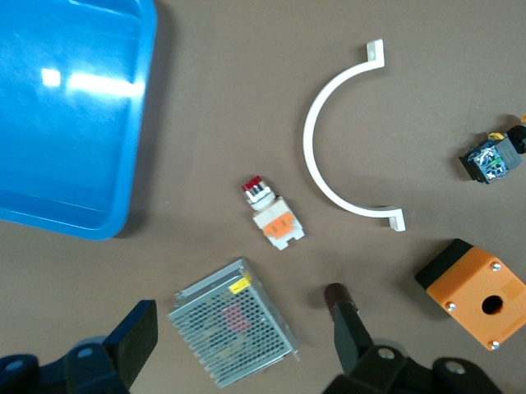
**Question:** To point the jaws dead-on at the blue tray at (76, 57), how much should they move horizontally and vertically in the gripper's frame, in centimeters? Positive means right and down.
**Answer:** (-19.1, -19.9)

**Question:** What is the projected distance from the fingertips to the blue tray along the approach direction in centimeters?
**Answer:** 18.9

